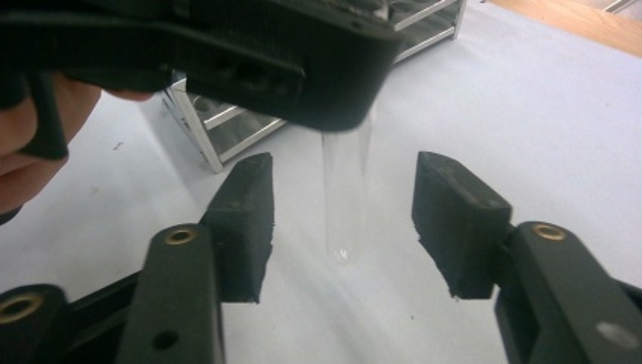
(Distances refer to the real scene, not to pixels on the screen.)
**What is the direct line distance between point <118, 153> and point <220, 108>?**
The distance is about 103 mm.

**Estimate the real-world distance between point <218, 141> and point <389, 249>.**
The distance is about 125 mm.

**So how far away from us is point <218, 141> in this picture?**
Estimated at 213 mm.

